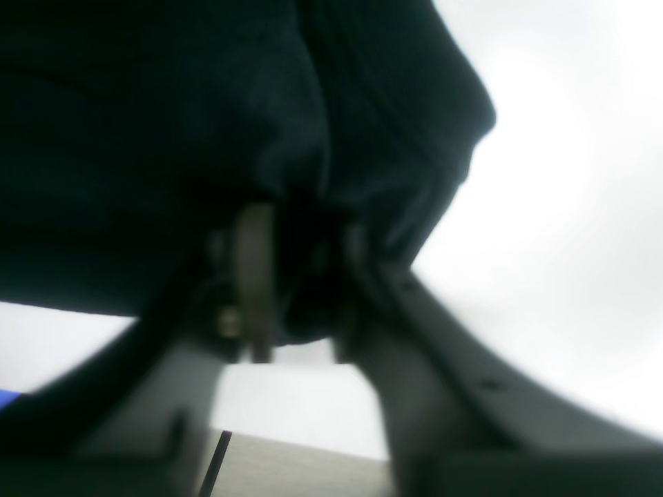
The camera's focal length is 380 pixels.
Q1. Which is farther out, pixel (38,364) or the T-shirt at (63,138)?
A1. Pixel (38,364).

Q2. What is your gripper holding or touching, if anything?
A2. Apparently the dark fabric

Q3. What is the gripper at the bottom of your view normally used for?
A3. It is used for grasping and moving objects.

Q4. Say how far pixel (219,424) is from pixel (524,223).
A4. 0.151 metres.

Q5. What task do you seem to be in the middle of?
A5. Handling or folding cloth

